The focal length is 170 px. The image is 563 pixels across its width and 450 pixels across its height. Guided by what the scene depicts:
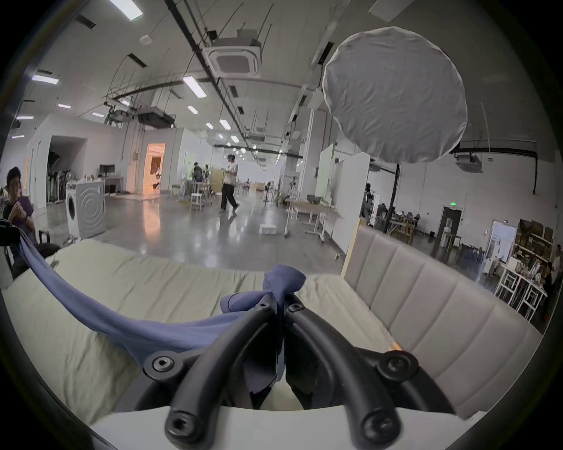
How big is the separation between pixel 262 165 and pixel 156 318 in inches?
279.04

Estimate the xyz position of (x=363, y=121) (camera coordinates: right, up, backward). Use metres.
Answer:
(0.475, 0.604, -0.768)

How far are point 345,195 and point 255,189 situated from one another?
4621mm

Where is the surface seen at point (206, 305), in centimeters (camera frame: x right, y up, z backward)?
(-29.9, -31.9, -56.8)

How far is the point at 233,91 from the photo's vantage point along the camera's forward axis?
5121 millimetres

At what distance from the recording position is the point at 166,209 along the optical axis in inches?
156.46

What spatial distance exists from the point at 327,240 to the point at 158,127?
7677 millimetres

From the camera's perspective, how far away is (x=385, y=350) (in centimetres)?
41.6

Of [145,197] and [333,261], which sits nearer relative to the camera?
[333,261]

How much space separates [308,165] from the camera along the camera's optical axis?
553.0 cm

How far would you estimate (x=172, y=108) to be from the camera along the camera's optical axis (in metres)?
4.830

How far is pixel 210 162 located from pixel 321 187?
5.287 meters

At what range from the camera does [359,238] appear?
863 millimetres

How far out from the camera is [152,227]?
2533 millimetres

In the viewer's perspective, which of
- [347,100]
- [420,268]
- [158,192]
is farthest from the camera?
[158,192]

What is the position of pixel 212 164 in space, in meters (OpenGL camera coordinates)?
(-3.072, 2.705, -6.657)

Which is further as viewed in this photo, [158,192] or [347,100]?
[158,192]

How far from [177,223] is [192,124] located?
19.556 feet

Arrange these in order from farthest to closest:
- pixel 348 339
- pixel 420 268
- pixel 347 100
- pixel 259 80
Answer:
pixel 259 80
pixel 347 100
pixel 348 339
pixel 420 268

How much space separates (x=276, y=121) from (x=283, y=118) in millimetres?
477

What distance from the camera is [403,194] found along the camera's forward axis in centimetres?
724.3

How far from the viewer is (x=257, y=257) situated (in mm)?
2196

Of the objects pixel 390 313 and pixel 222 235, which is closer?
pixel 390 313
